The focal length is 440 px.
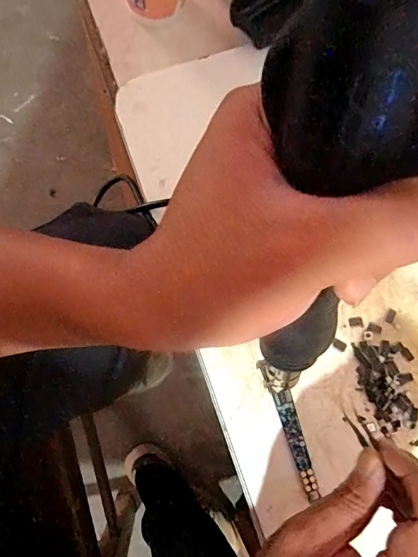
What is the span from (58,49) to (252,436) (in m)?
1.161

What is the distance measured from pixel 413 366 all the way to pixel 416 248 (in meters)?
0.262

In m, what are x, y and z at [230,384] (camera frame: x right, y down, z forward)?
(0.015, 0.080, 0.336)

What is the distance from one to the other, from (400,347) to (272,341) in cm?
15.2

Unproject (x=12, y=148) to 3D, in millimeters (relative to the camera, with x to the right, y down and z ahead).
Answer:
(-496, -326, 1079)

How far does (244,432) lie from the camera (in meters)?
0.330

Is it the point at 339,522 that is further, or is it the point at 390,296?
the point at 390,296

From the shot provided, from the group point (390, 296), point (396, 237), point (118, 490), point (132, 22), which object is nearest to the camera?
point (396, 237)

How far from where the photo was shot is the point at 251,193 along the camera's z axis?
136 mm

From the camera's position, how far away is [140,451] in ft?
3.034

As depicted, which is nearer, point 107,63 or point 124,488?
point 107,63

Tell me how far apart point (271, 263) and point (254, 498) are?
0.248m

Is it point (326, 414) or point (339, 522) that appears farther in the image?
point (326, 414)

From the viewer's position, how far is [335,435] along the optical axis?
338 millimetres

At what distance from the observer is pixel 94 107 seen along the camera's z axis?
3.484ft

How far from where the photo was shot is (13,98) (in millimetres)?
1112

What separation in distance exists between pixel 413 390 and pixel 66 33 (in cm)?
119.0

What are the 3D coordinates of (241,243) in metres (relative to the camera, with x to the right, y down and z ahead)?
(0.009, -0.010, 0.132)

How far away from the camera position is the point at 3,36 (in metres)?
1.133

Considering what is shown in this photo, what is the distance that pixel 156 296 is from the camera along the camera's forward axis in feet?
0.526

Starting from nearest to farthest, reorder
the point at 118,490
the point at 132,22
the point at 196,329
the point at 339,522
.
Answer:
1. the point at 196,329
2. the point at 339,522
3. the point at 132,22
4. the point at 118,490

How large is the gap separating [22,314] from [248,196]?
0.424ft

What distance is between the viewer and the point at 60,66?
3.694 ft
